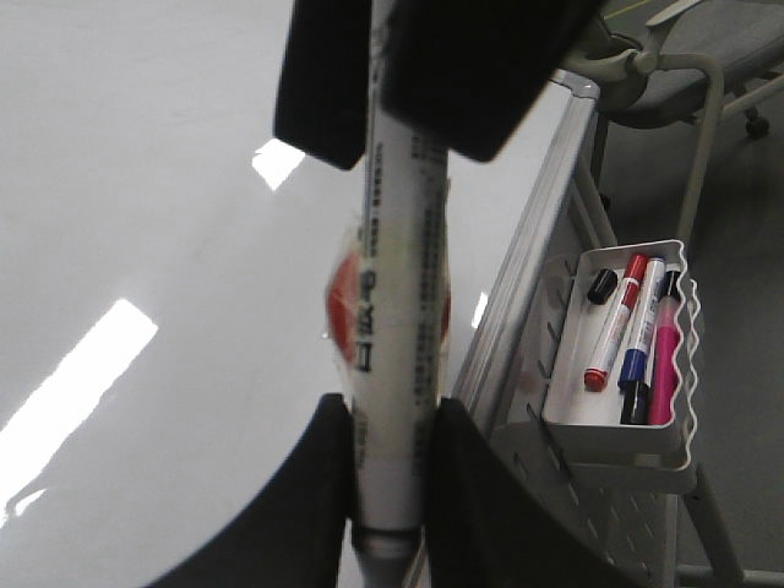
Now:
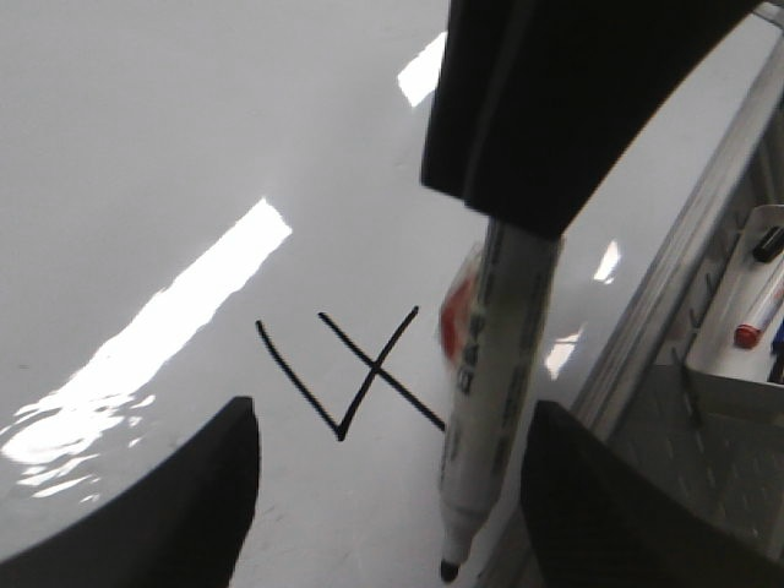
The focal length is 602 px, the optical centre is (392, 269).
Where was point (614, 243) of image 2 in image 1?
hidden
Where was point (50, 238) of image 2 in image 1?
out of view
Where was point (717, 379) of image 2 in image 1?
[575, 428]
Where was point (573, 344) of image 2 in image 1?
hidden
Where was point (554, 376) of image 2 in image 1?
hidden
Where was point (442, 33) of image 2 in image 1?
[245, 116]
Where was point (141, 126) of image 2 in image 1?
out of view
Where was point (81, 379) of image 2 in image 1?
out of view
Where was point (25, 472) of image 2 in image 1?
out of view
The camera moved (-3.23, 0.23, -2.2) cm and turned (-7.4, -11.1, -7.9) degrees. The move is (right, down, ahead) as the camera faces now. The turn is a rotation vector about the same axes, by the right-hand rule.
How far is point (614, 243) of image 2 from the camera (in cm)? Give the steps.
Same point in image 1: hidden, so can't triangulate
Depth by eye: about 30.3 cm
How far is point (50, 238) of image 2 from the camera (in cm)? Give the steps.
Same point in image 1: out of view, so can't triangulate
Depth by eye: about 24.9 cm
